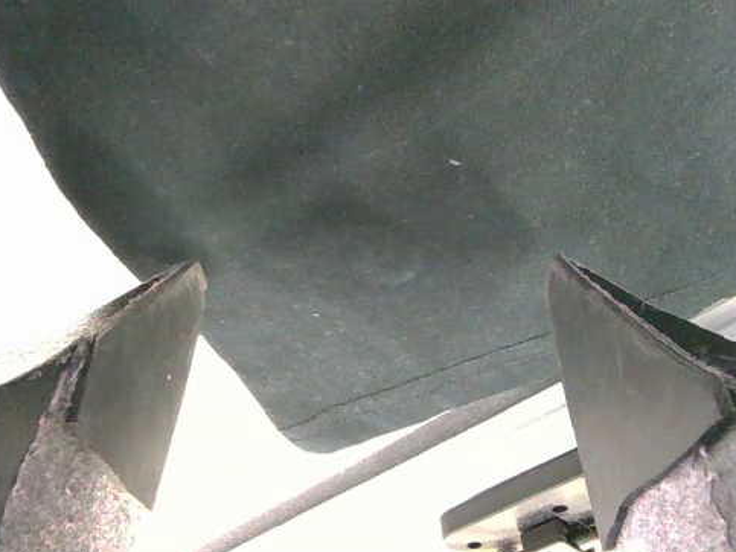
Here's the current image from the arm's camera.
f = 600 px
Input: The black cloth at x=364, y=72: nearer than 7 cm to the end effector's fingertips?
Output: Yes.
